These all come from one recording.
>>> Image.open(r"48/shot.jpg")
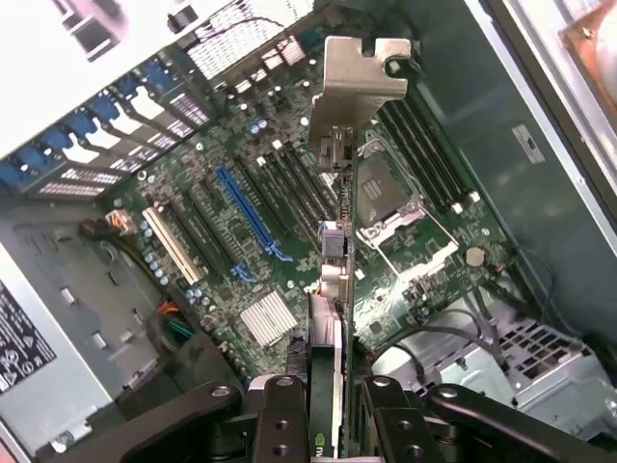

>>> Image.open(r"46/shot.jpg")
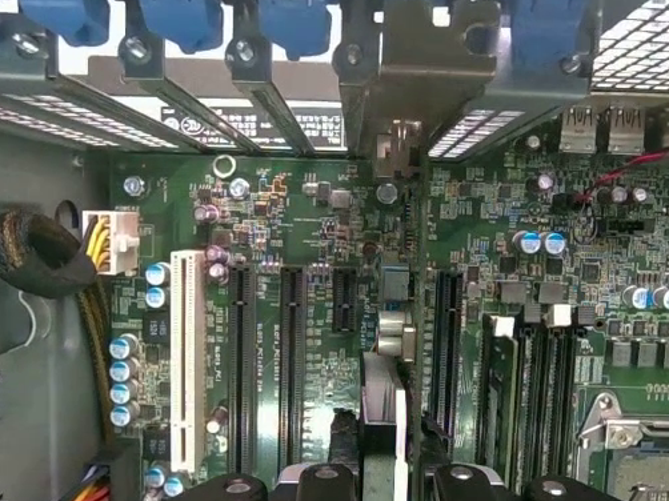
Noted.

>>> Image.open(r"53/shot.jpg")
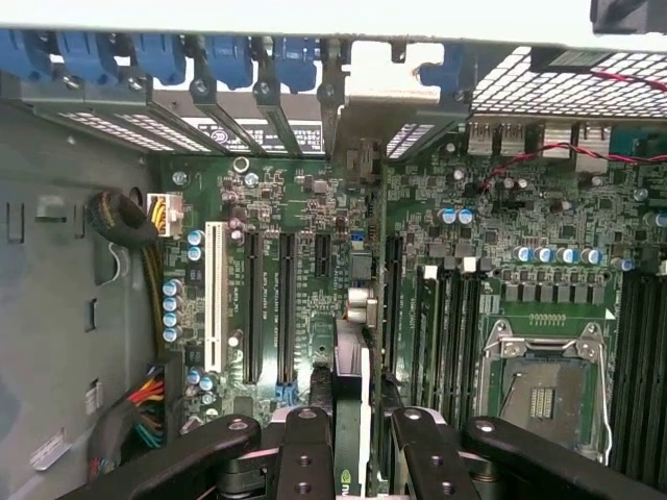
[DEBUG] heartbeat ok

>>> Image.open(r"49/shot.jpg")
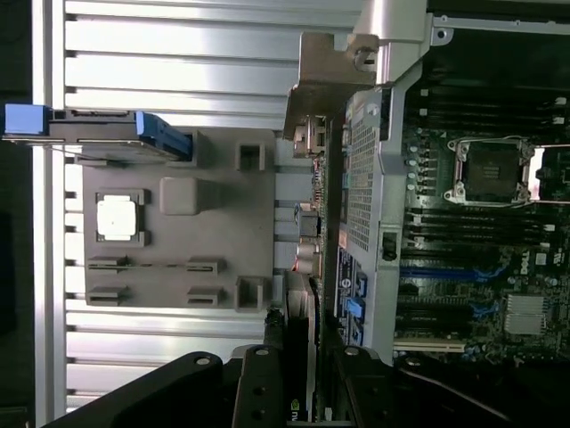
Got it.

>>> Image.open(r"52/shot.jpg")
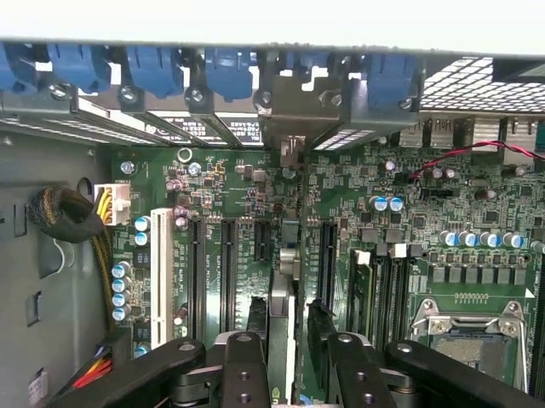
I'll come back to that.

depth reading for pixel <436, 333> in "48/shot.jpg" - 0.400m
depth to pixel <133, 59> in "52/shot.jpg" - 0.083m
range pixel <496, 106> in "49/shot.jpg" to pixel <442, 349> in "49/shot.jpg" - 0.275m
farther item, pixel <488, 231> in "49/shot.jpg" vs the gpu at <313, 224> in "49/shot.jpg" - Pixel <488, 231> in "49/shot.jpg"
